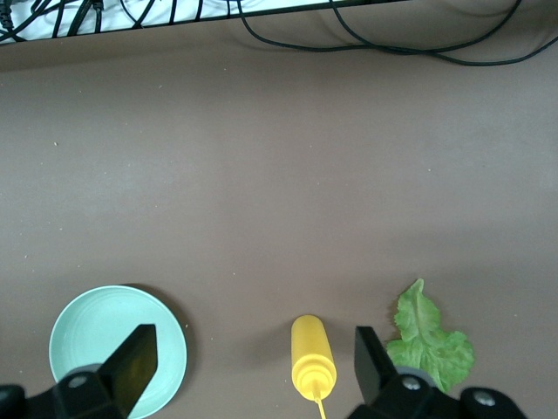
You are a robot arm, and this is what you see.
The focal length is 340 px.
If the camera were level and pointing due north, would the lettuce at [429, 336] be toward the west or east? East.
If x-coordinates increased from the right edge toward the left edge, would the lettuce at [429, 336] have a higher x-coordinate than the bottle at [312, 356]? No.
